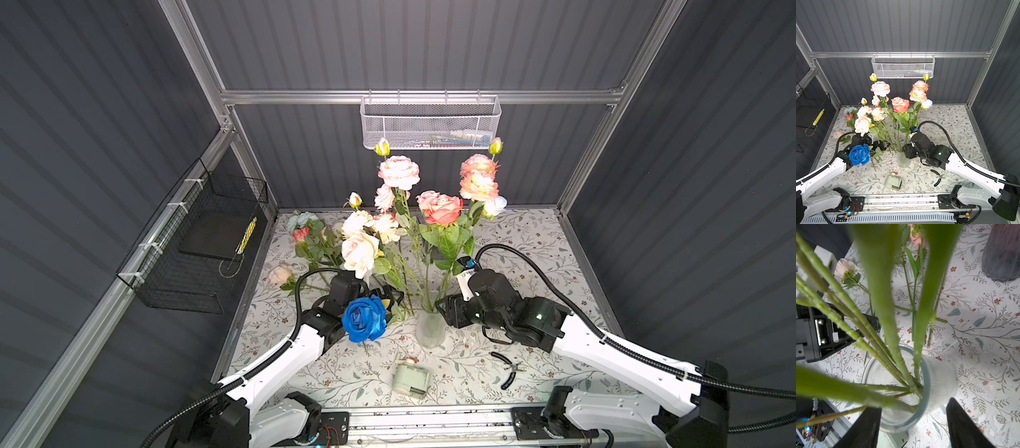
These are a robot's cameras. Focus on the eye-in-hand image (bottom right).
Prompt: How far is it, along the gripper's heading, from the fingertips to the dark red ribbed vase at pixel <1013, 253>?
1. 20.1 cm 2. 40.3 cm
Response: 1.

Prompt: up or down, gripper frame, gripper line to the dark red ribbed vase at pixel <1013, 253>, how far
1. 10.6 cm down 2. 10.6 cm up
Response: 2.

Prompt: Left/right offset of the dark red ribbed vase at pixel <1013, 253> with respect to the end effector?
1. 18.4 cm to the right 2. 18.4 cm to the left
Response: 1.

